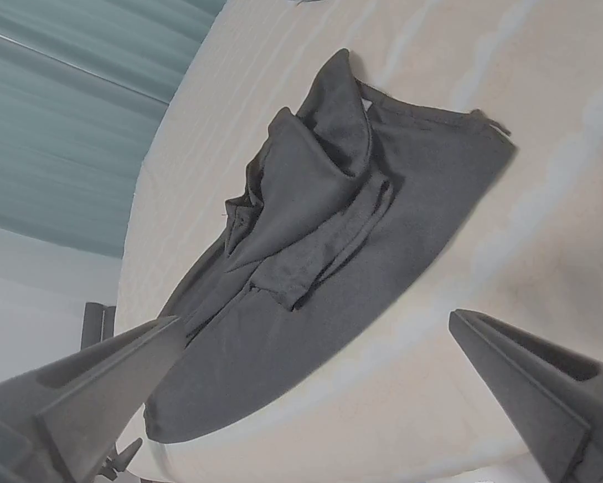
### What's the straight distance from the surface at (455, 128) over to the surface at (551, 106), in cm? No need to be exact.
5 centimetres

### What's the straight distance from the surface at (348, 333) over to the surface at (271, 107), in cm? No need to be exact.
28 centimetres

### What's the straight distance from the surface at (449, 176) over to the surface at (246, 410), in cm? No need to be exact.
26 centimetres

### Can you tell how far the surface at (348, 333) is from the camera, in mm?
186 millimetres

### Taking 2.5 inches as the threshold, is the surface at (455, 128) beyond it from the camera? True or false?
true

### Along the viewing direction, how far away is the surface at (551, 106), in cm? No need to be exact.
10 centimetres

